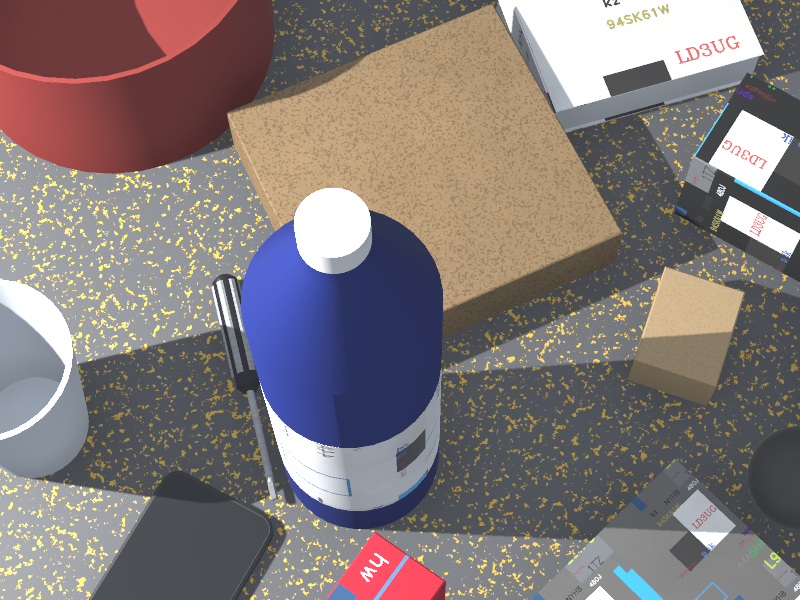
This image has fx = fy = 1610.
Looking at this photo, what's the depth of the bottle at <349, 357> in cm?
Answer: approximately 67 cm
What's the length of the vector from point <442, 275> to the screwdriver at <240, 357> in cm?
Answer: approximately 12 cm
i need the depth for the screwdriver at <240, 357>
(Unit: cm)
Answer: approximately 92 cm
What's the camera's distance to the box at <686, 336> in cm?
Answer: approximately 90 cm
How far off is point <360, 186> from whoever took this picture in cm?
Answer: approximately 93 cm
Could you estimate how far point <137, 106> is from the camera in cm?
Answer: approximately 91 cm
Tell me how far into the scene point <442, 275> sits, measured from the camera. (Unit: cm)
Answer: approximately 91 cm
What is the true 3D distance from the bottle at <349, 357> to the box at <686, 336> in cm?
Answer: approximately 29 cm
